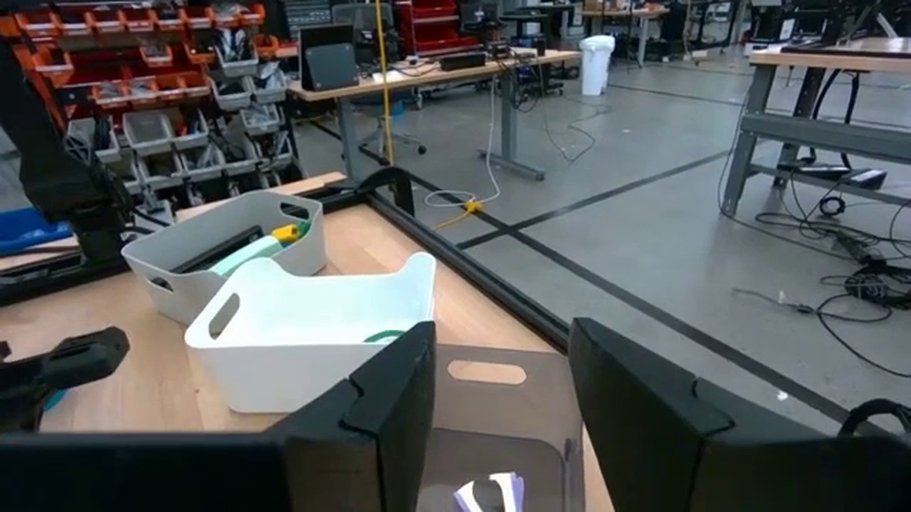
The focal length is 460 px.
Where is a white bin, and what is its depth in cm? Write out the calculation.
Pixel: (595, 47)
Endpoints: (597, 36), (597, 94)
Span in pixels = 94 − 36 = 58 px
Real span ≈ 59.9 cm
Distance = focal length × real span ÷ span in pixels = 460 × 59.9 ÷ 58 = 475.1 cm
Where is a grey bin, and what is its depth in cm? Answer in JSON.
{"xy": [181, 292], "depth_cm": 46.3}
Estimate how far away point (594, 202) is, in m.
2.778
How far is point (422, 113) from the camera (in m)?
5.012
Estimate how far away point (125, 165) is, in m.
2.004
